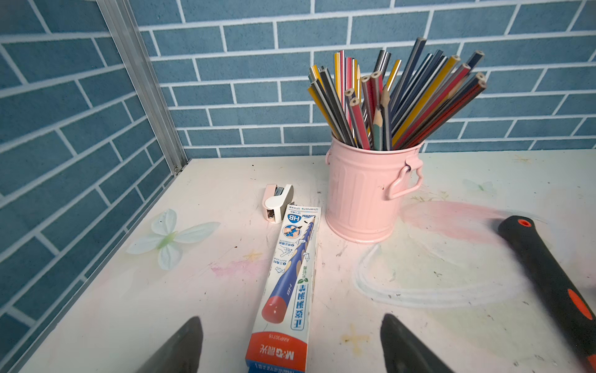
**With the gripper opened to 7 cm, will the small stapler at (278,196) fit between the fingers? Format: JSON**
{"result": true}

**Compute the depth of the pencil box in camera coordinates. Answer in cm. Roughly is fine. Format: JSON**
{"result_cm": 16}

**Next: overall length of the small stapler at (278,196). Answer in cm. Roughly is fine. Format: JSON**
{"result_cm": 5}

